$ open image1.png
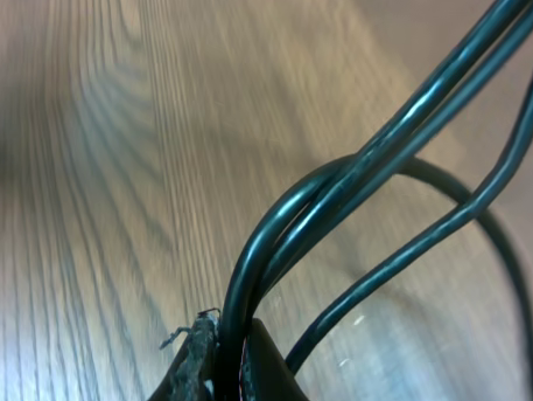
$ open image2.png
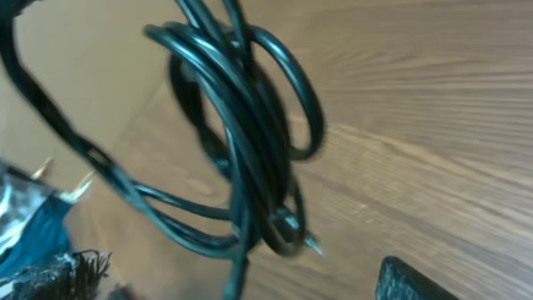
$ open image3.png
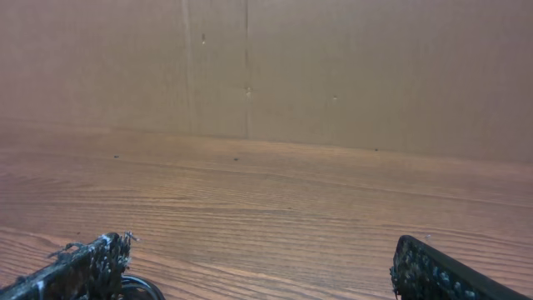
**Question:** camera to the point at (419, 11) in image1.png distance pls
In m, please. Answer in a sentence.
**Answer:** That's 0.280 m.

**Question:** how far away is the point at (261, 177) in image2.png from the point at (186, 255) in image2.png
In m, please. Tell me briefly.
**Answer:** About 0.497 m.

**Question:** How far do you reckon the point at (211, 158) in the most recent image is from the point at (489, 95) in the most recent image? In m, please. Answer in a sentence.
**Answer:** The distance is about 0.561 m.

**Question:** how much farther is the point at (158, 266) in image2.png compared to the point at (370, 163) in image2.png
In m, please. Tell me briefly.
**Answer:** 0.141 m, approximately.

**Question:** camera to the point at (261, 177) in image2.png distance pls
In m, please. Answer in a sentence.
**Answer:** It's roughly 0.119 m from the lens.

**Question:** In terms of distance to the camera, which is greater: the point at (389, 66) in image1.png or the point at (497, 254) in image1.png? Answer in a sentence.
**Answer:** The point at (389, 66) in image1.png lies farther out.

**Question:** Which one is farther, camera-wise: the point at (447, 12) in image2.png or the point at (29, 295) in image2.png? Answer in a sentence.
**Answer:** The point at (447, 12) in image2.png sits farther back.

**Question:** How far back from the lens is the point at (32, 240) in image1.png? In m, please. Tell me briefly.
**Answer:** Close to 0.211 m.

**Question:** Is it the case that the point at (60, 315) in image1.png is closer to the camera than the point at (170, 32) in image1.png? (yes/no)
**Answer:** Yes.

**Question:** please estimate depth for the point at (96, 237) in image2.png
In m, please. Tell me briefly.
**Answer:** 0.772 m or so.

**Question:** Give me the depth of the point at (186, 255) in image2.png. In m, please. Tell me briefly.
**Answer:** Roughly 0.580 m.

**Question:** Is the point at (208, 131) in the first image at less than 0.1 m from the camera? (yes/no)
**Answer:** No.

